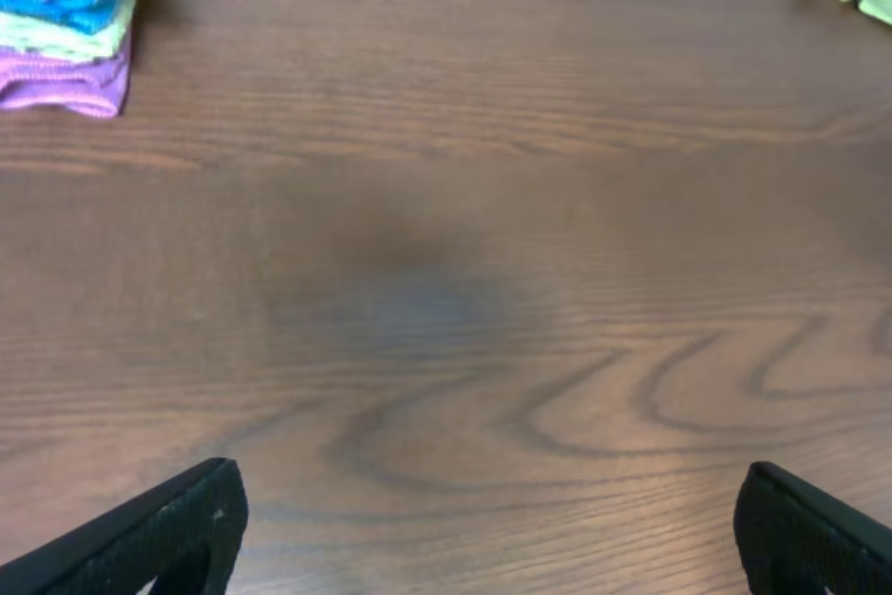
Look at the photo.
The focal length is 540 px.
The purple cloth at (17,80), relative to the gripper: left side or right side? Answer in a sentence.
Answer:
For alignment with the purple cloth at (17,80), the direction of travel is left.
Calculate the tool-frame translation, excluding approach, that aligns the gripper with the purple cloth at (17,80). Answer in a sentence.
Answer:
Aligning the claw with the purple cloth at (17,80) in the tool frame takes 309 millimetres left and 47 millimetres up.
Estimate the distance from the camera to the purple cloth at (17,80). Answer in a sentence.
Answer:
In camera coordinates, the purple cloth at (17,80) has a depth of 348 millimetres.
